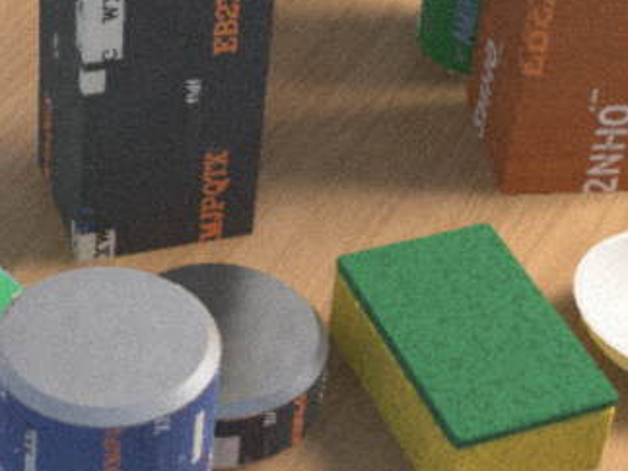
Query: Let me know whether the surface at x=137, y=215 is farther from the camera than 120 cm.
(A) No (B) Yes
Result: A
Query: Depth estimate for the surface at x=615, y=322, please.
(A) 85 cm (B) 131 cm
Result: A
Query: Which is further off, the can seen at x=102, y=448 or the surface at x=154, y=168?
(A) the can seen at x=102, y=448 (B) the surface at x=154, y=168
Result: B
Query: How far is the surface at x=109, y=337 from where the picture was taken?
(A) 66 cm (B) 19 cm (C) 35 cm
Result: A
